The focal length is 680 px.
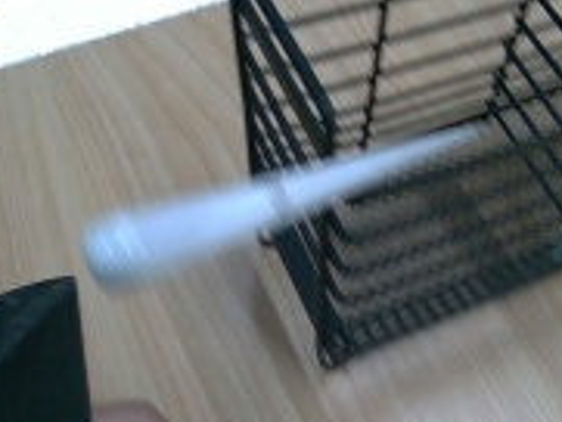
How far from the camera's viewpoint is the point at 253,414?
0.251m

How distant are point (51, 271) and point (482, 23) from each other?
10.06 inches

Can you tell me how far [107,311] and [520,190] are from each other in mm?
189

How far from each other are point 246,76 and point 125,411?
0.107 metres

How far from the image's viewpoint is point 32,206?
0.313 meters

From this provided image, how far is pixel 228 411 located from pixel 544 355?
0.414ft

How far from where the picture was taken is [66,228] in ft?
1.002

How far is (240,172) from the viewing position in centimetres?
32.0

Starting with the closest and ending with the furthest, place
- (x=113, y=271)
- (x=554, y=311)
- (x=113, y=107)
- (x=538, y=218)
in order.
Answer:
(x=113, y=271) < (x=554, y=311) < (x=538, y=218) < (x=113, y=107)

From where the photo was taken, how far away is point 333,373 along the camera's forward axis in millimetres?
259

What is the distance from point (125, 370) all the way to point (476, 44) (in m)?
0.242

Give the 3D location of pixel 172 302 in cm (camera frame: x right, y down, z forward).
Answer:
(-4.5, 3.8, 28.1)

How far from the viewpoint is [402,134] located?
0.321 m

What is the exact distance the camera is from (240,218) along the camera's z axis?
0.296ft

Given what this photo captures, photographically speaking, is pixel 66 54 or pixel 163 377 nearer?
pixel 163 377

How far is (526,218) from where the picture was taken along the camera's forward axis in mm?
294

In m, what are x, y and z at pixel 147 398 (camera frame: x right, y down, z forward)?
(-0.051, 0.073, 0.257)

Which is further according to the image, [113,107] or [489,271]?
[113,107]

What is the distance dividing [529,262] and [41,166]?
0.744 ft

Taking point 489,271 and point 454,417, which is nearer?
point 454,417

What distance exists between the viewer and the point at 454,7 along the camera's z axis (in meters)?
0.377

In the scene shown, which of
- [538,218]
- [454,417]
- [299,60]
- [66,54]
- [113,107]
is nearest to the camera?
[299,60]

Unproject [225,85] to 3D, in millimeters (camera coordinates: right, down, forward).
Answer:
(-28, -64, 354)
